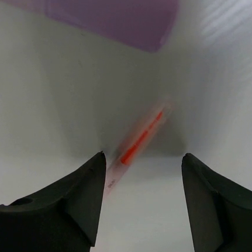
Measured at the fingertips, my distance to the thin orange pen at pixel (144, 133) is 0.020 meters.
